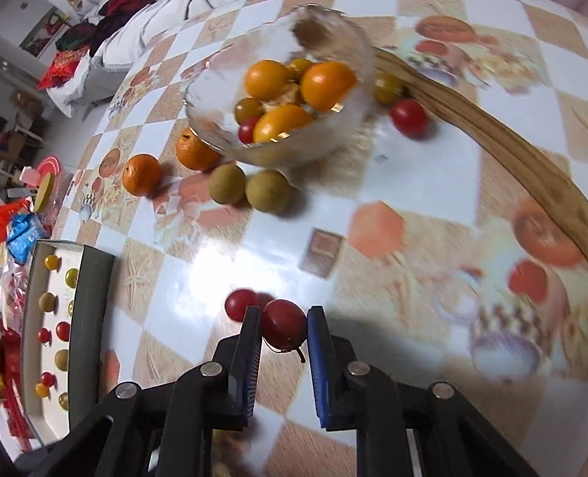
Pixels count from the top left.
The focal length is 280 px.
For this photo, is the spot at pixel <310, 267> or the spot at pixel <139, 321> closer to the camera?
The spot at pixel <310, 267>.
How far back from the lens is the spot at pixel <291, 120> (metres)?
0.147 m.
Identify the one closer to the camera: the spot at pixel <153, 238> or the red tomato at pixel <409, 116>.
The red tomato at pixel <409, 116>.
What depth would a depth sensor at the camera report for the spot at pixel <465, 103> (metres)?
0.132 m.
